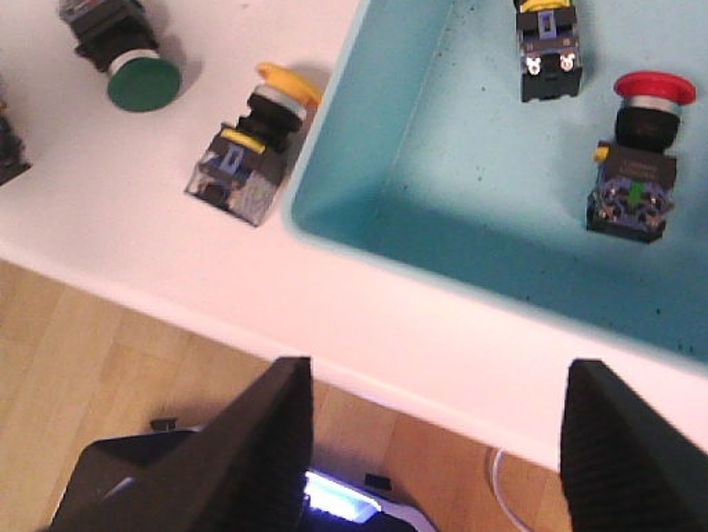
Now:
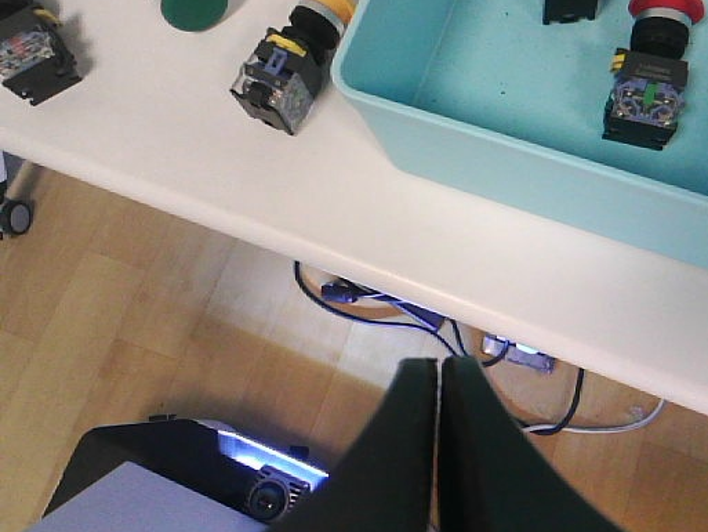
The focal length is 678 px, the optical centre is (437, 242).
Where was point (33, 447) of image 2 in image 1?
[38, 451]
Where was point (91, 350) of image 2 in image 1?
[90, 354]
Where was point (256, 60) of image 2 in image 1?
[211, 156]
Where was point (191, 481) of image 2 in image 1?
hidden
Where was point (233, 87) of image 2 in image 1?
[188, 187]
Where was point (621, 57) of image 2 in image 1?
[604, 150]
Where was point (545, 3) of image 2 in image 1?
[523, 85]
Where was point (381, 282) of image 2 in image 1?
[355, 384]
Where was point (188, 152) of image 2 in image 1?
[145, 247]
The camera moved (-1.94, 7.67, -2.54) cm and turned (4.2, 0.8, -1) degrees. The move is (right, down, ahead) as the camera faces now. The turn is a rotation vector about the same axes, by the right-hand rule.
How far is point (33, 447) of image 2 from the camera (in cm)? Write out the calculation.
In image 1: (38, 451)
Lens distortion: small
With the camera's turn undone = (38, 451) rotated by (-4.2, -0.8, 1) degrees = (10, 501)
Shift in y = 501 - 447 = 54 px
Pixels from centre = 501 - 242 = 259 px
Depth = (focal length * move down - pixels from centre * move ahead) / shift = (678 * 7.67 - 259 * (-2.54)) / 54 = (5200.26 - (-657.86)) / 54 = 5858.12 / 54 = 108.5 cm
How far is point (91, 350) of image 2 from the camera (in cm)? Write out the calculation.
In image 1: (90, 354)
Lens distortion: small
With the camera's turn undone = (90, 354) rotated by (-4.2, -0.8, 1) degrees = (70, 400)
Shift in y = 400 - 350 = 50 px
Pixels from centre = 400 - 242 = 158 px
Depth = (focal length * move down - pixels from centre * move ahead) / shift = (678 * 7.67 - 158 * (-2.54)) / 50 = (5200.26 - (-401.32)) / 50 = 5601.58 / 50 = 112.0 cm
